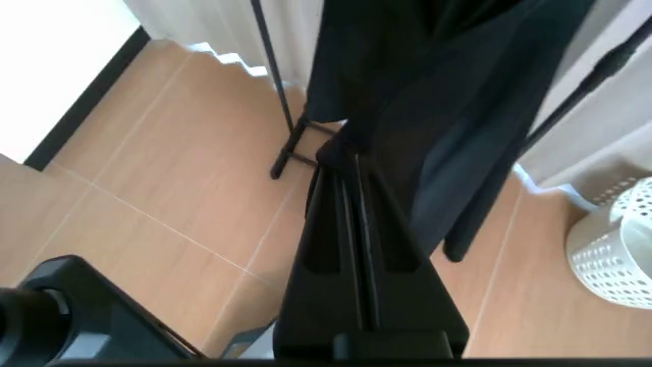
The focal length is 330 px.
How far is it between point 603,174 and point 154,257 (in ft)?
5.54

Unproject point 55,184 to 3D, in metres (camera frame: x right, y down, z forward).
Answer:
(-1.219, 0.005, 1.503)

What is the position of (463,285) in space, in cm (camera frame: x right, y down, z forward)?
(51.0, 37.6, 121.4)

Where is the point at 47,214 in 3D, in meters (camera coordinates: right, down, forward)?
(-1.212, 0.139, 1.450)

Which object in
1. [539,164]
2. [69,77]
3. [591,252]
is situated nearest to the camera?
[591,252]

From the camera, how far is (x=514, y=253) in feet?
4.06

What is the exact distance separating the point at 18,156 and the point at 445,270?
1846 mm

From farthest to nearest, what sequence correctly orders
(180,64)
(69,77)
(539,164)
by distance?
(180,64)
(69,77)
(539,164)

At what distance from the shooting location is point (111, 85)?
1.68m

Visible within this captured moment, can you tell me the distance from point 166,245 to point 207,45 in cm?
98.3

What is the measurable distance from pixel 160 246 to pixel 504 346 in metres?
1.34

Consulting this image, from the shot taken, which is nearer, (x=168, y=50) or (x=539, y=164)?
(x=539, y=164)

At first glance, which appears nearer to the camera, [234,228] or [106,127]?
[234,228]

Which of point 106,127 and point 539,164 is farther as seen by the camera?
point 106,127

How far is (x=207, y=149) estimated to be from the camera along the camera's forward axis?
151.4 centimetres

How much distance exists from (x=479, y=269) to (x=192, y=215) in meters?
1.16

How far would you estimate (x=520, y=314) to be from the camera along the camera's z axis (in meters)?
1.16

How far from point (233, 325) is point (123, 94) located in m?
1.26

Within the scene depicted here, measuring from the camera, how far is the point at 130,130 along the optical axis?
157.8 cm

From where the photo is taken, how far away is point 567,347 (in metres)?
1.11

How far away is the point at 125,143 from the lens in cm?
155.5

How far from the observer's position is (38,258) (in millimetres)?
1369

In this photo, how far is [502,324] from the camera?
1157 millimetres
